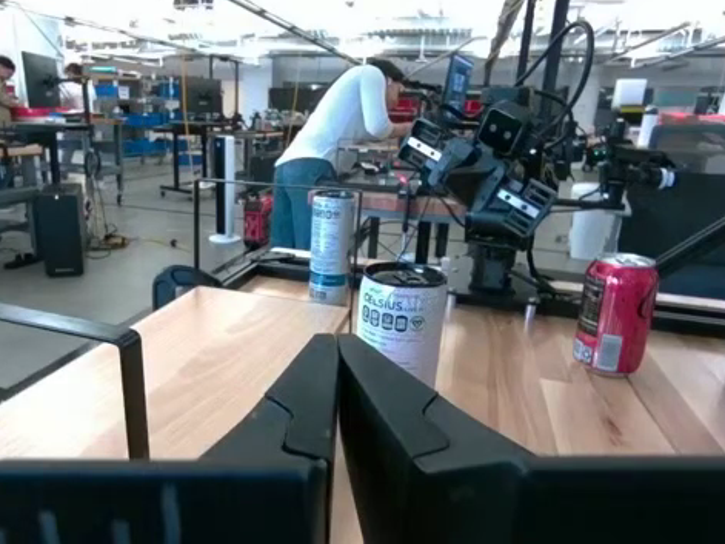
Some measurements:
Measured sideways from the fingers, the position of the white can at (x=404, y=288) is 0.059 metres right.
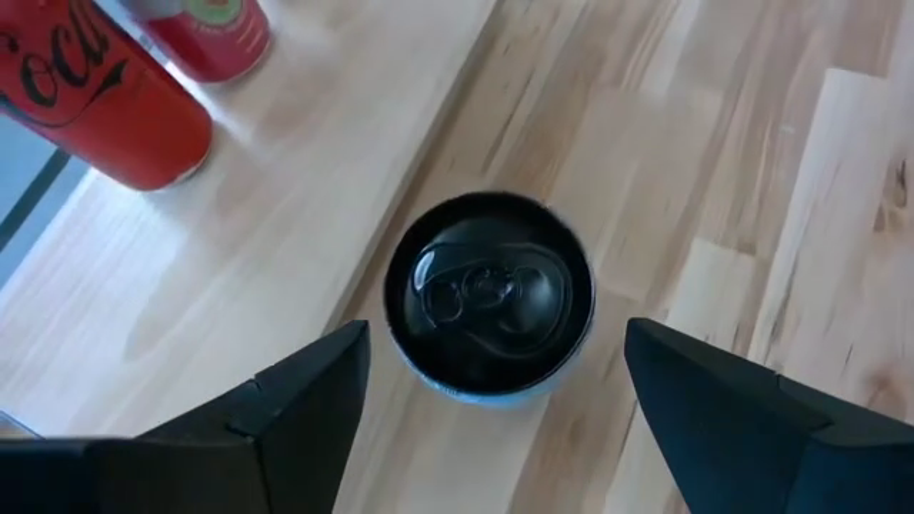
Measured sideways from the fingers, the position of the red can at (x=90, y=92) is 0.178 metres left.
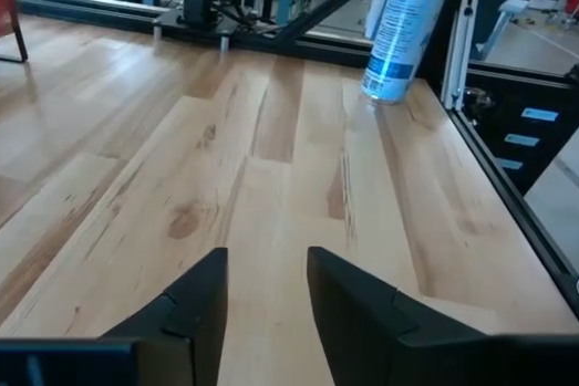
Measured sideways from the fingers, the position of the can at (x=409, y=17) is 0.176 metres right.
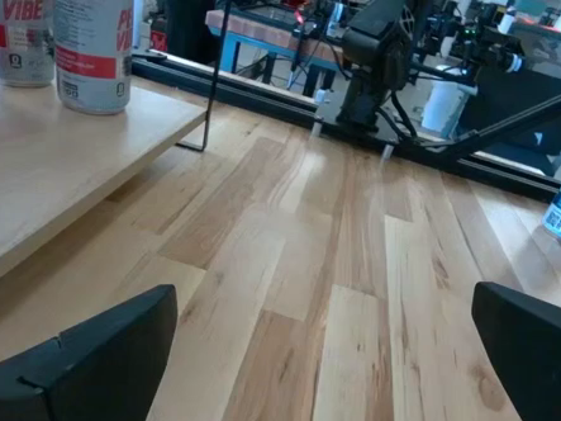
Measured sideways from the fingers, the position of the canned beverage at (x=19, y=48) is 0.231 metres left.
